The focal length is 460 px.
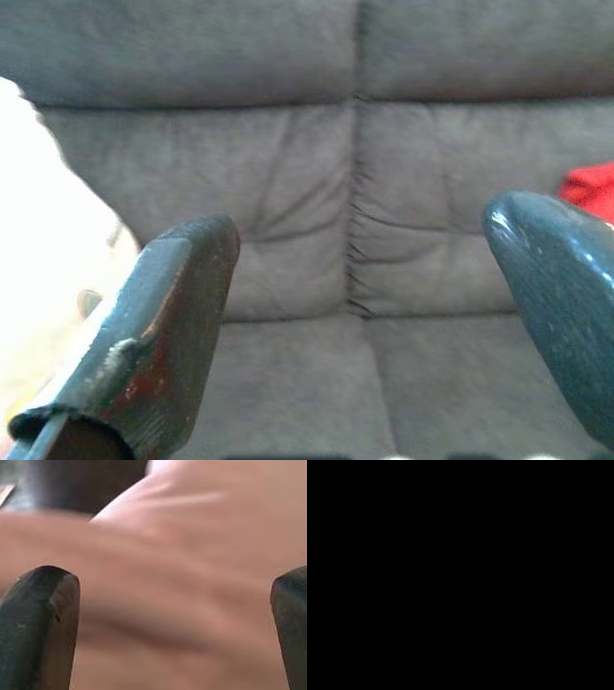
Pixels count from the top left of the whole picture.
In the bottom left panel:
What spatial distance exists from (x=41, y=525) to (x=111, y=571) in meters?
0.034

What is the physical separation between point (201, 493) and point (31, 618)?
0.186 meters

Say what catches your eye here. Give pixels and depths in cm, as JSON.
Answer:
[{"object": "pillow", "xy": [231, 569], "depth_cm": 21.3}]

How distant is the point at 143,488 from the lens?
0.262 meters

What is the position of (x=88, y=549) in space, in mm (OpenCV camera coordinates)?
(-26, -11, 186)

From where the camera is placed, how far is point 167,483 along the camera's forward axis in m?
0.258

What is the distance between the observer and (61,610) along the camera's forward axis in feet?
0.277

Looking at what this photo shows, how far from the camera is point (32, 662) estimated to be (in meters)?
0.065

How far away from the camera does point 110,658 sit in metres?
0.183

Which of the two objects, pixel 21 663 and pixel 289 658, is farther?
pixel 289 658

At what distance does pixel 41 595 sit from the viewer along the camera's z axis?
0.268 ft

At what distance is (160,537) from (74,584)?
0.373ft

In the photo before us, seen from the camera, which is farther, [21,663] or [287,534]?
[287,534]

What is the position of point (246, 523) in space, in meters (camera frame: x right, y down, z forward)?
(0.048, -0.027, 0.239)

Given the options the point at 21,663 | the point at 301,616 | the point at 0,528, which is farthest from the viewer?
the point at 0,528

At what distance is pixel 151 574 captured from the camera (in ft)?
0.627

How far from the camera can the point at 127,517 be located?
0.745ft

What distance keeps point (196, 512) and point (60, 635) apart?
161 millimetres
